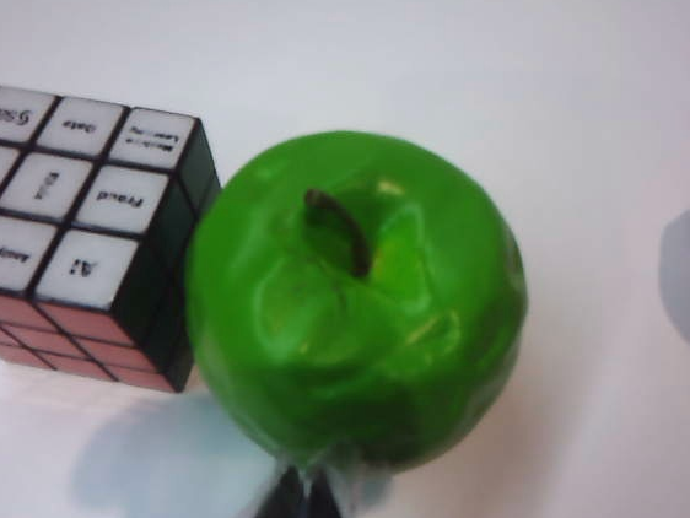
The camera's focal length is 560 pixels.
Operator: Is the apple seen at (359, 297) further away from the camera than the surface at (182, 444)? True or false?
Robot: False
Operator: The surface at (14, 146) vs the surface at (118, 86), which is nearer the lens?
Robot: The surface at (14, 146)
Operator: Can you estimate how far the surface at (570, 64) is from the apple seen at (359, 297)?
Robot: 186mm
Operator: Depth reading at the surface at (629, 32)?
Robot: 249mm
